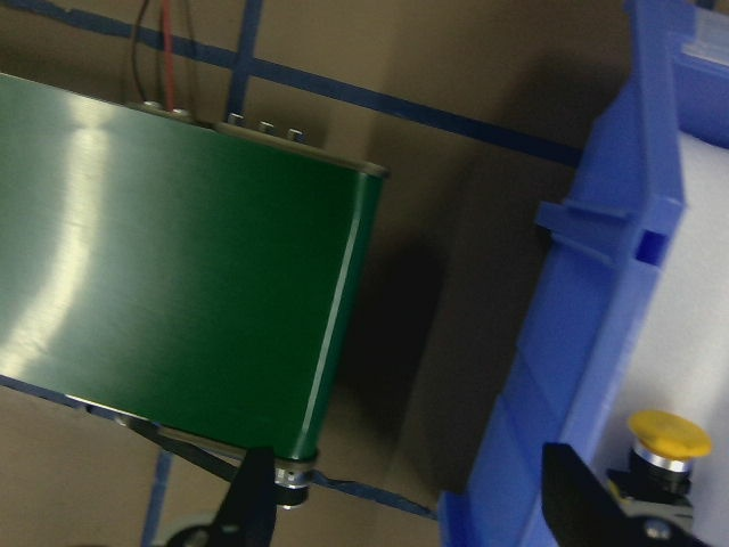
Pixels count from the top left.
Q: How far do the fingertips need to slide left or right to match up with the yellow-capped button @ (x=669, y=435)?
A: right by 14.2 cm
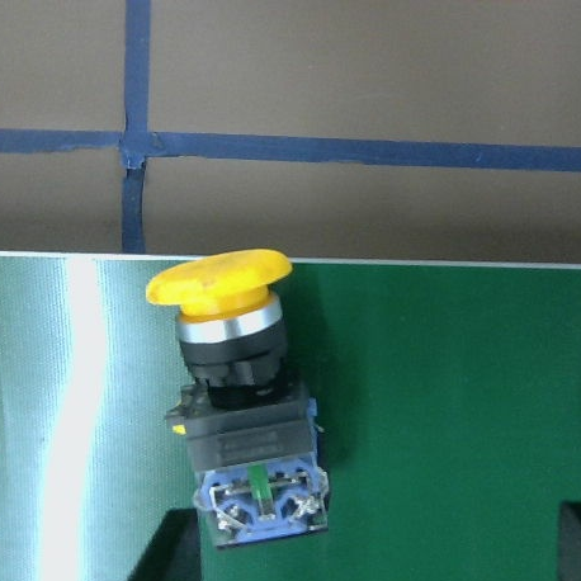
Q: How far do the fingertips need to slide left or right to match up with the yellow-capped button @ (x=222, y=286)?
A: left by 4.0 cm
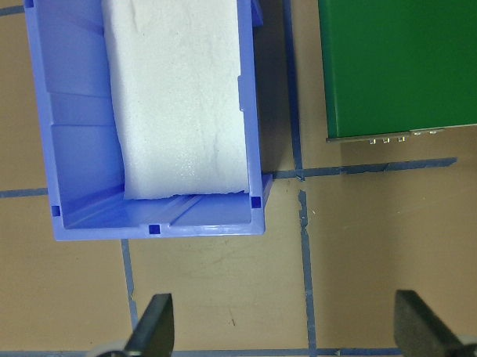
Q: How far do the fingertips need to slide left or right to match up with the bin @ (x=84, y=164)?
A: left by 18.9 cm
